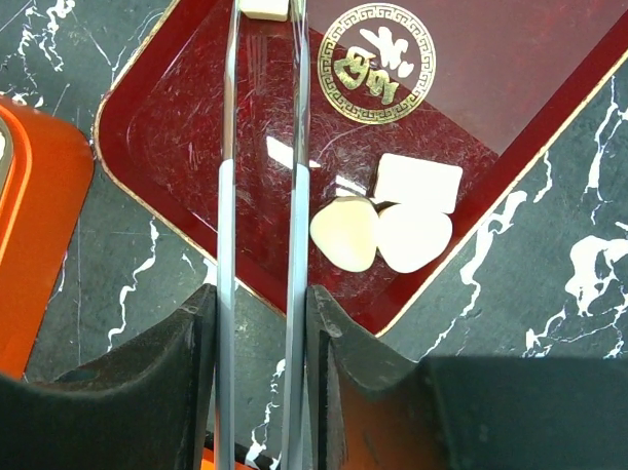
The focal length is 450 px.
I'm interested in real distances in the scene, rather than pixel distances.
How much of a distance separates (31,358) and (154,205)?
0.380 ft

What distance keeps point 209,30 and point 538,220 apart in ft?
0.602

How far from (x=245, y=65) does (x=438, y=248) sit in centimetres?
12.5

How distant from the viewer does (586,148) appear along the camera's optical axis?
0.728 ft

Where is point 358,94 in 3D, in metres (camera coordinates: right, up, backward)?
(0.020, 0.067, -0.214)

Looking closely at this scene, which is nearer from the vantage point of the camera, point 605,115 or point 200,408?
point 200,408

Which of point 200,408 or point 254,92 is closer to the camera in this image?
point 200,408

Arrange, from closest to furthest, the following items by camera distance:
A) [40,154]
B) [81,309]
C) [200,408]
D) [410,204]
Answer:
[200,408] < [40,154] < [410,204] < [81,309]

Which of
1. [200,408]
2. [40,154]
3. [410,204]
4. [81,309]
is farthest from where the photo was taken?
[81,309]

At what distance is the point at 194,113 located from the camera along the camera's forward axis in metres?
0.214

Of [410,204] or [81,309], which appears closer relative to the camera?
[410,204]

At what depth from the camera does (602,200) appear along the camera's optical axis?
224 mm

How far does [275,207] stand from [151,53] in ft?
0.298

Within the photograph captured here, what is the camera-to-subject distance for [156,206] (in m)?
0.203

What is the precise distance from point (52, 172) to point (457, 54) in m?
0.190

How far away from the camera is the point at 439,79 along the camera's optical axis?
21.4 centimetres

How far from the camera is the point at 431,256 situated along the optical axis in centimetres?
20.5

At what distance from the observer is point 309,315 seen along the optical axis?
0.408ft

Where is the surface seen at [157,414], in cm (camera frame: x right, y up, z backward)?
(-2.7, -3.1, -7.5)

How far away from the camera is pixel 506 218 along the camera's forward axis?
225mm

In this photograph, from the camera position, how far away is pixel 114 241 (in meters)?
0.223

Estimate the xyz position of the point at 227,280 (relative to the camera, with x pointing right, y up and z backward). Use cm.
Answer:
(-2.7, -1.4, -13.4)

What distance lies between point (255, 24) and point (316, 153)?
0.067m
